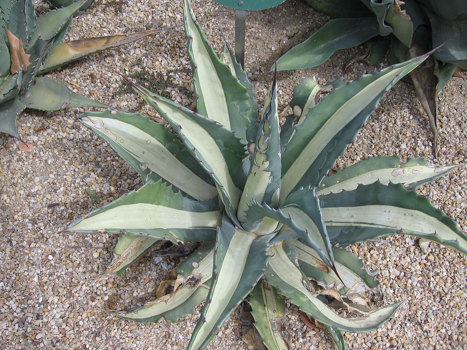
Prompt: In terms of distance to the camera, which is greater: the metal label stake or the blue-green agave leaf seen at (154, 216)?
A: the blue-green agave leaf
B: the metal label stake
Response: B: the metal label stake

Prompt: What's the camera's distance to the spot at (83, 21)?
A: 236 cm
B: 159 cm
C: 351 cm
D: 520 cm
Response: B: 159 cm

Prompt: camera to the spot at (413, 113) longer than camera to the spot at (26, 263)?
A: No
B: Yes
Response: B: Yes

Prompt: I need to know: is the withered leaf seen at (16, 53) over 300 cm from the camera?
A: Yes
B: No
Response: B: No

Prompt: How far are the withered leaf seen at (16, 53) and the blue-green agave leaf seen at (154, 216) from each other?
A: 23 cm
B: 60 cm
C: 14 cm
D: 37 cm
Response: B: 60 cm

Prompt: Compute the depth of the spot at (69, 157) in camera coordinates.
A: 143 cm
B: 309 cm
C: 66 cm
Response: A: 143 cm

